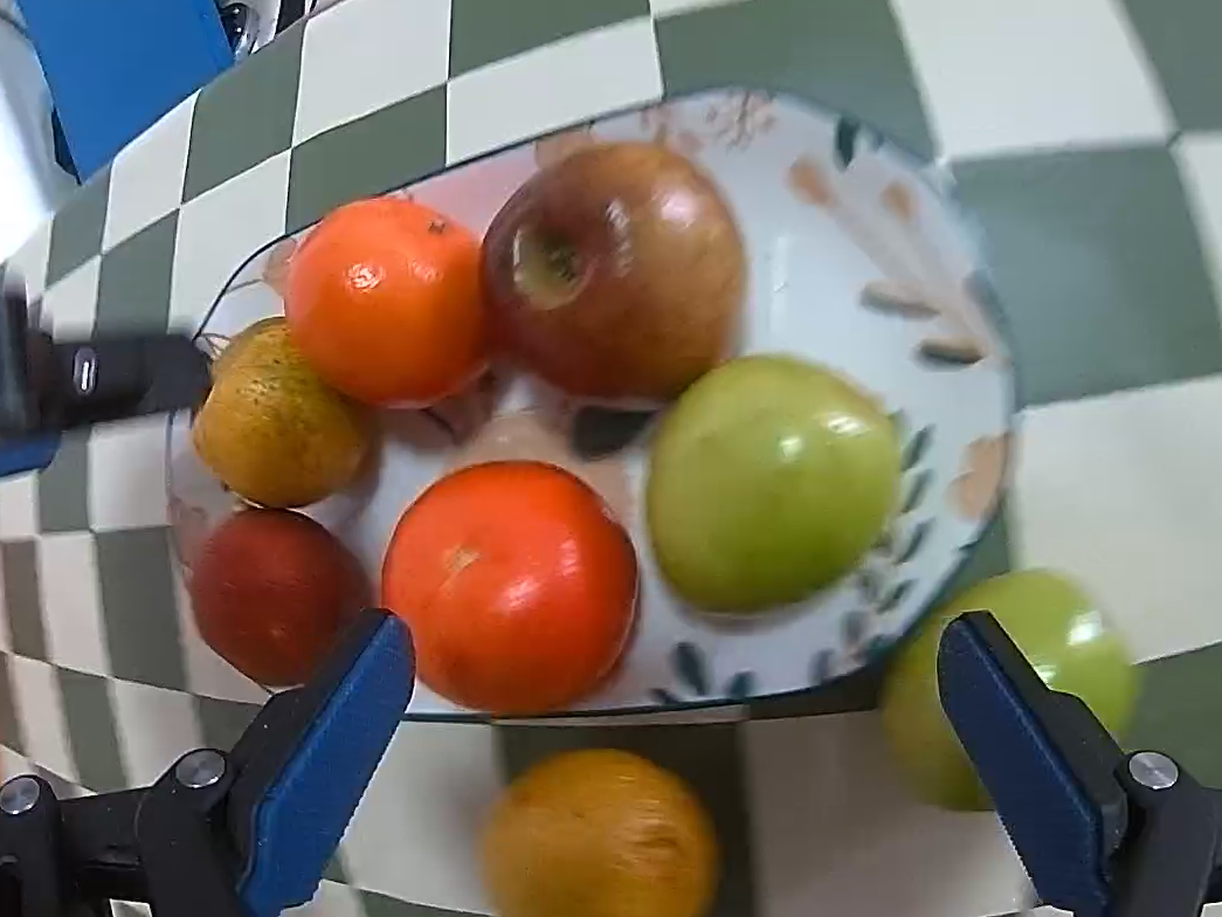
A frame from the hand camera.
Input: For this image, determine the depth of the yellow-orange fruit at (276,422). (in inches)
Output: 6.9 inches
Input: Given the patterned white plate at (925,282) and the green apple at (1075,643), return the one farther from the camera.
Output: The patterned white plate
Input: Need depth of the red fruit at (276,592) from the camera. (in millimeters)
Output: 170 millimeters
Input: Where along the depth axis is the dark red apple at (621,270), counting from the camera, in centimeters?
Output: 14.4 centimeters
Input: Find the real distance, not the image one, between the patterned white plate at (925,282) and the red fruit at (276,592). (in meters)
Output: 0.188 meters
